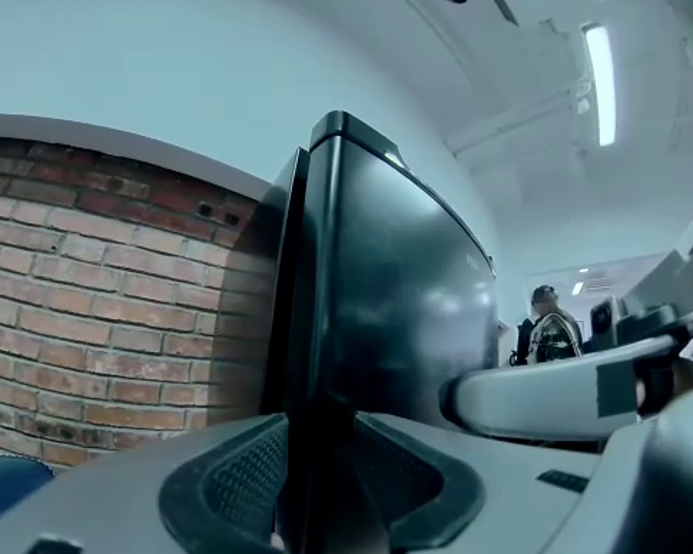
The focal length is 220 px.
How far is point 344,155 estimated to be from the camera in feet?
0.432

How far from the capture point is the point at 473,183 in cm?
214.4

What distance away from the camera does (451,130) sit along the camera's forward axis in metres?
1.738

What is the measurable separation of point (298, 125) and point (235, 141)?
0.242 metres

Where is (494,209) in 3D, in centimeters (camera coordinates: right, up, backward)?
(209.3, 98.4, -279.4)

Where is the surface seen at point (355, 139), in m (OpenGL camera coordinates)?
(0.008, 0.094, -0.138)

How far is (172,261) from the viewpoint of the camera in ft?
1.387

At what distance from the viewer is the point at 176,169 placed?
0.418 meters

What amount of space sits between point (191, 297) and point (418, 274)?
20.14 inches

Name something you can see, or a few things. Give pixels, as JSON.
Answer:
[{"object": "brick wall", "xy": [72, 295]}]

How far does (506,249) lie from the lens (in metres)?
2.809

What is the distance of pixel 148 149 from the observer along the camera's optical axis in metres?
0.340

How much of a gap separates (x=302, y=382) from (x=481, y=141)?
7.910 feet

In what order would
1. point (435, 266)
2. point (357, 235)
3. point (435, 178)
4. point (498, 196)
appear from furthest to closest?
point (498, 196), point (435, 178), point (435, 266), point (357, 235)

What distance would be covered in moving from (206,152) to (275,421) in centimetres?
55.1

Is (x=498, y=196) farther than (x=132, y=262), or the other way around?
(x=498, y=196)

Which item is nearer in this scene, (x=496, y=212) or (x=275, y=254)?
(x=275, y=254)

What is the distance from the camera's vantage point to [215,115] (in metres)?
0.430
